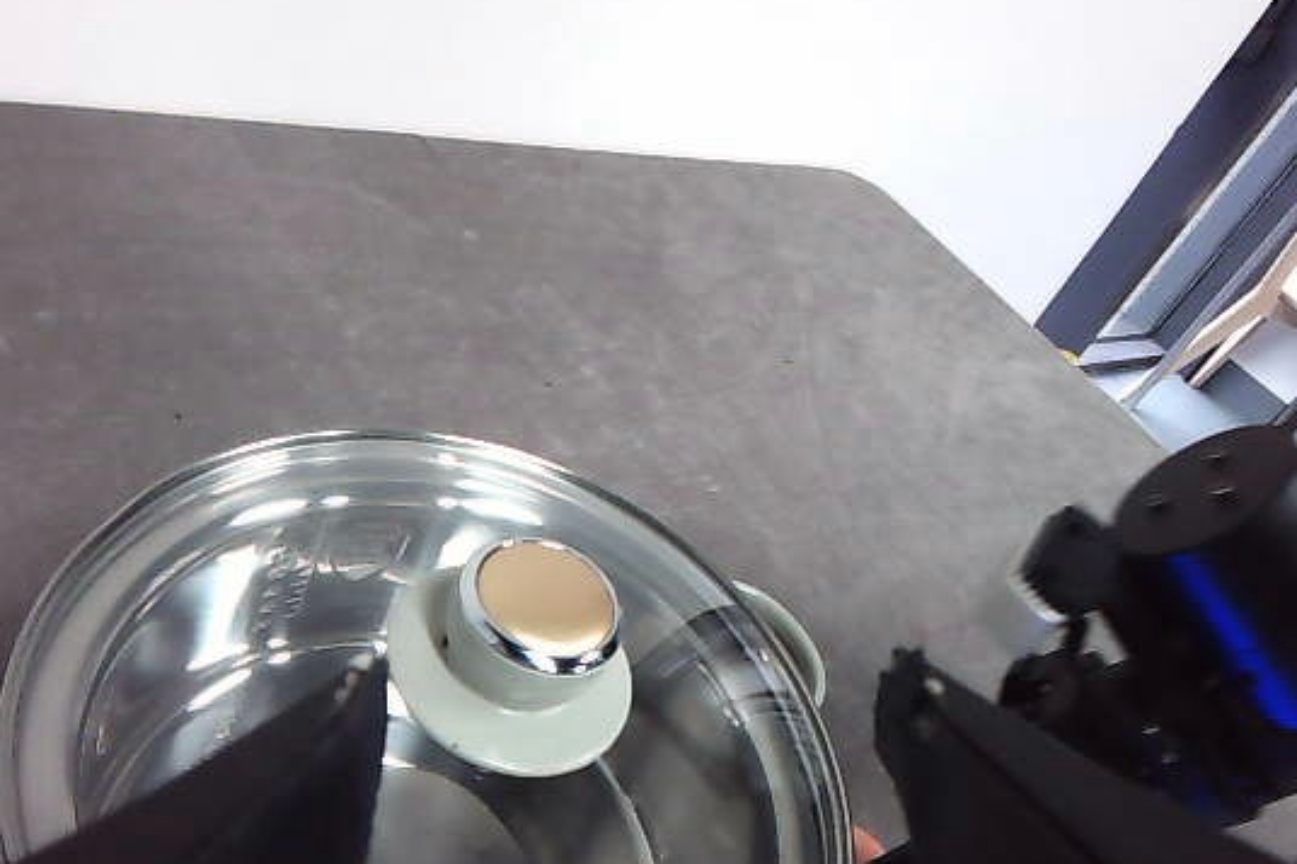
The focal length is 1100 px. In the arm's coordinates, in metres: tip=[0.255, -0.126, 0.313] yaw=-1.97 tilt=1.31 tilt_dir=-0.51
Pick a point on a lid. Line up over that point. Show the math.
Lid: pixel (233, 661)
Going straight down, the gripper lands: below the picture
Error right in the picture ≈ -0.062 m
Error up in the picture ≈ 0.155 m
Picture right, in the arm's axes = (cos(yaw), sin(yaw)) = (cos(-1.97), sin(-1.97)) = (-0.389, -0.921)
Picture up, in the arm's axes = (-sin(yaw), cos(yaw)) = (0.921, -0.389)
Move = error right × picture right + error up × picture up = -0.062 × (-0.389, -0.921) + 0.155 × (0.921, -0.389) = (0.167, -0.003) m
Target = tip + move = (0.255, -0.126) + (0.167, -0.003) = (0.422, -0.129) m
Distance to move = √(0.167² + (-0.003)²) = 0.167 m
Lined up to begin with (within 0.02 m)? 0.167 ≥ 0.02, so no
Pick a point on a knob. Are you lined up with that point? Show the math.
Knob: pixel (535, 625)
Going straight down, the gripper lands: below the picture
Error right in the picture ≈ 0.011 m
Error up in the picture ≈ 0.116 m
Picture right, in the arm's axes = (cos(yaw), sin(yaw)) = (cos(-1.97), sin(-1.97)) = (-0.389, -0.921)
Picture up, in the arm's axes = (-sin(yaw), cos(yaw)) = (0.921, -0.389)
Move = error right × picture right + error up × picture up = 0.011 × (-0.389, -0.921) + 0.116 × (0.921, -0.389) = (0.103, -0.055) m
Target = tip + move = (0.255, -0.126) + (0.103, -0.055) = (0.358, -0.181) m
Distance to move = √(0.103² + (-0.055)²) = 0.117 m
Lined up (within 0.02 m)? 0.117 ≥ 0.02, so no
